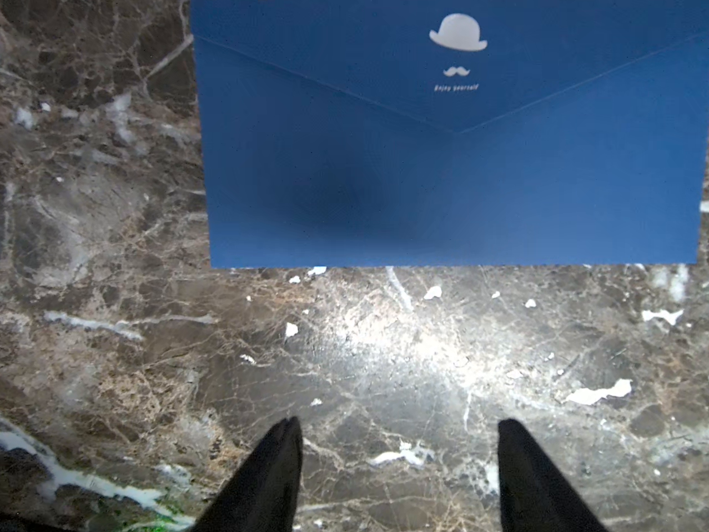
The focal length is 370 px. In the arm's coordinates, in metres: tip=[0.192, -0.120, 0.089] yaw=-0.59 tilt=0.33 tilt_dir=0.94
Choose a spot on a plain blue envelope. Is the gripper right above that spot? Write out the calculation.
Plain blue envelope: at (426, 126)
Where the gripper would land: (387, 313)
Error right in the image ~ 0.018 m
Error up in the image ~ 0.079 m
Image right, in the arm's axes = (cos(yaw), sin(yaw)) = (cos(-0.59), sin(-0.59)) = (0.831, -0.556)
Image up, in the arm's axes = (-sin(yaw), cos(yaw)) = (0.556, 0.831)
Move = error right * image right + error up * image up = 0.018 * (0.831, -0.556) + 0.079 * (0.556, 0.831) = (0.059, 0.056) m
Target = tip + move = (0.192, -0.120) + (0.059, 0.056) = (0.251, -0.064) m
Length of the move = sqrt(0.059**2 + 0.056**2) = 0.081 m
Lined up (within 0.02 m)? 0.081 >= 0.02, so no
